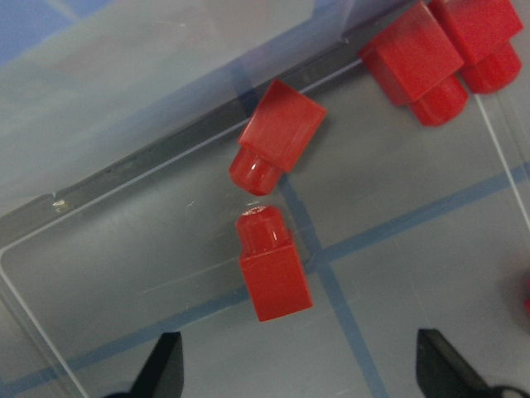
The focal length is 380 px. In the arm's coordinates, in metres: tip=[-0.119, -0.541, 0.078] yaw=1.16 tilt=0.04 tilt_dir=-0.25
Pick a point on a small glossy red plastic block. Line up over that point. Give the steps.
Small glossy red plastic block: pixel (273, 270)
Going straight down, the gripper lands at: (290, 297)
Error right in the picture ≈ -0.009 m
Error up in the picture ≈ 0.015 m
Picture right, in the arm's axes = (cos(yaw), sin(yaw)) = (cos(1.16), sin(1.16)) = (0.399, 0.917)
Picture up, in the arm's axes = (-sin(yaw), cos(yaw)) = (-0.917, 0.399)
Move = error right × picture right + error up × picture up = -0.009 × (0.399, 0.917) + 0.015 × (-0.917, 0.399) = (-0.017, -0.002) m
Target = tip + move = (-0.119, -0.541) + (-0.017, -0.002) = (-0.136, -0.543) m
Length of the move = √((-0.017)² + (-0.002)²) = 0.017 m
Lined up already (within 0.02 m)? 0.017 < 0.02, so yes
